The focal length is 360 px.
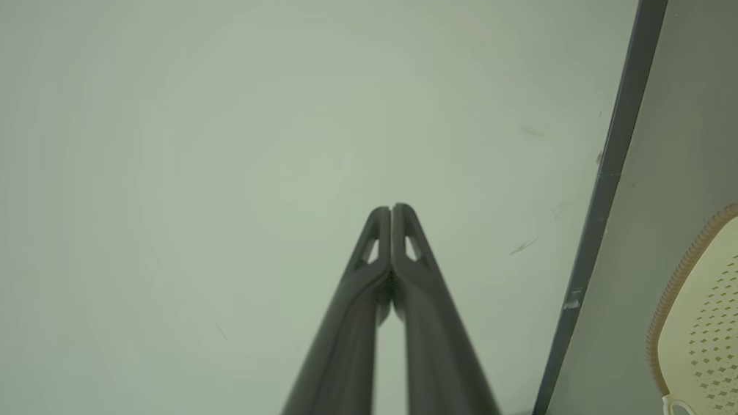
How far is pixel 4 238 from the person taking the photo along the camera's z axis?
1.769 feet

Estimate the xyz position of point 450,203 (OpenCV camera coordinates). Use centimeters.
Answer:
(14.7, -0.8, 63.9)

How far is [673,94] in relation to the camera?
1.570 ft

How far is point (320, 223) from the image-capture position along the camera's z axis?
0.629 m

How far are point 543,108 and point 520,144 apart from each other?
0.064m

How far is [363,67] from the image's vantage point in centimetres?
48.6

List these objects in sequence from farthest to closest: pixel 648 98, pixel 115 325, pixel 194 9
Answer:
pixel 115 325, pixel 648 98, pixel 194 9

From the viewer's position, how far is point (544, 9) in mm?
461

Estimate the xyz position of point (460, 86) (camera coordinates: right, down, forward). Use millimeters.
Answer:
(132, -175, 513)

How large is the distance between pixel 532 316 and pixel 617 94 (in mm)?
539

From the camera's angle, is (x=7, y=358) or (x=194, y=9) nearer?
(x=194, y=9)

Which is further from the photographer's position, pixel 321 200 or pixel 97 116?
pixel 321 200

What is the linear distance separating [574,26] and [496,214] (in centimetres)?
32.2

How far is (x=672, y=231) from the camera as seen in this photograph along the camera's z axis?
0.518 m

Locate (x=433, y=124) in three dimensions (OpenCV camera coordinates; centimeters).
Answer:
(10.0, -12.7, 54.5)

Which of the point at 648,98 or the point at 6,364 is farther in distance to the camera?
the point at 6,364

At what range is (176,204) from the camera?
564 mm

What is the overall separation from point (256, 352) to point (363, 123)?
0.552 m

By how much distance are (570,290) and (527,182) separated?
0.344 meters

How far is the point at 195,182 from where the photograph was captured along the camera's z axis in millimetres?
548

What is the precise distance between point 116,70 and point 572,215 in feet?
2.504

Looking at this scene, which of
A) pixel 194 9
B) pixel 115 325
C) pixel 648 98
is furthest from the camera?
pixel 115 325

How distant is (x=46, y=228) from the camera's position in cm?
54.4
